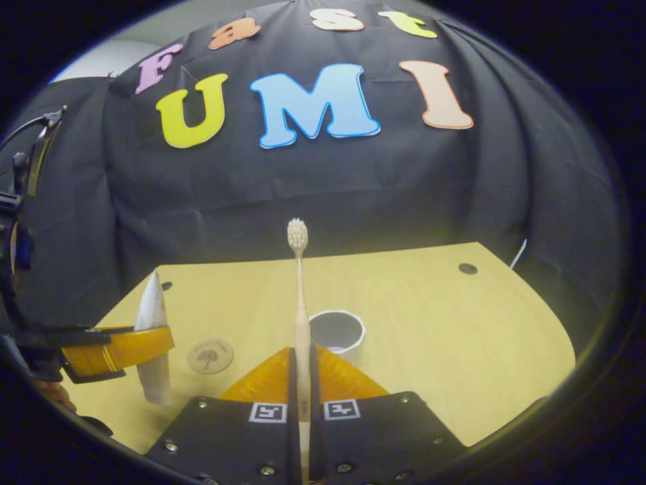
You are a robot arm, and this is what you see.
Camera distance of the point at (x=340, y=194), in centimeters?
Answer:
63.5cm
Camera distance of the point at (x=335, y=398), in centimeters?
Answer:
7.5cm
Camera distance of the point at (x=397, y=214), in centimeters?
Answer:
64.1cm
